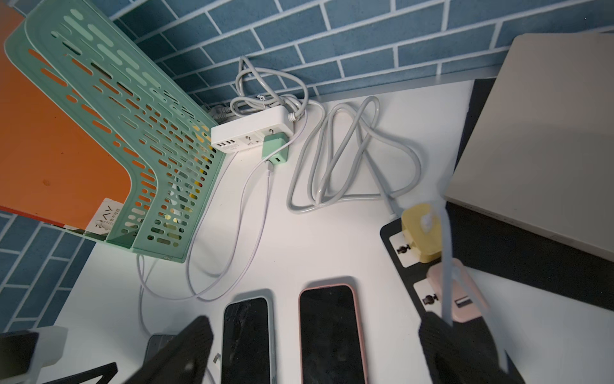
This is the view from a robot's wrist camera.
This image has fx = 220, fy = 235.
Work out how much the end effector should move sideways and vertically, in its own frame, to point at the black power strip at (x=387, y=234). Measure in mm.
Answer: 86 mm right, 56 mm down.
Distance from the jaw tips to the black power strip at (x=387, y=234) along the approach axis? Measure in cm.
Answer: 14.1 cm.
